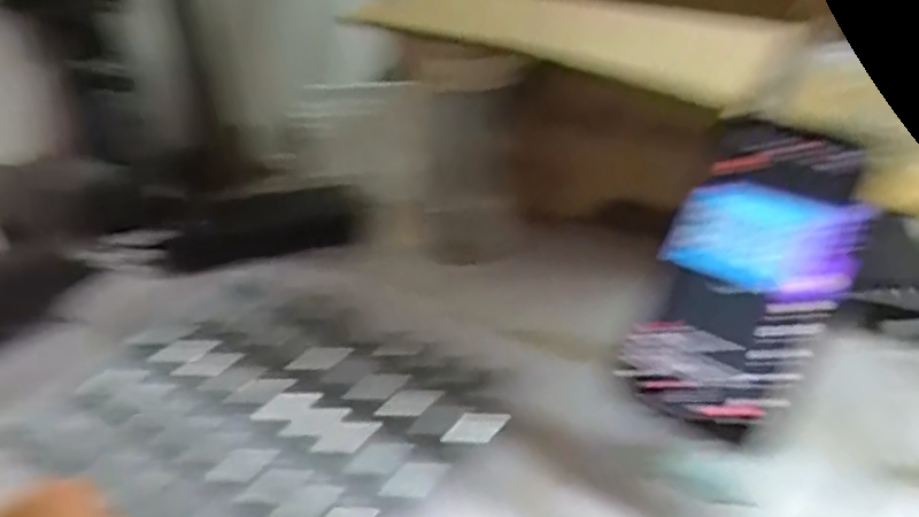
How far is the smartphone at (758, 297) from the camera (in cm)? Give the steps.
Edges: (818, 133), (684, 421)
True span across the view ~ 16.8 cm
Apparent span = sqrt((818 - 684)**2 + (421 - 133)**2) = 318 px
Focal length ~ 680 px
Distance = focal length * true span / apparent span = 680 * 16.8 / 318 = 35.9 cm
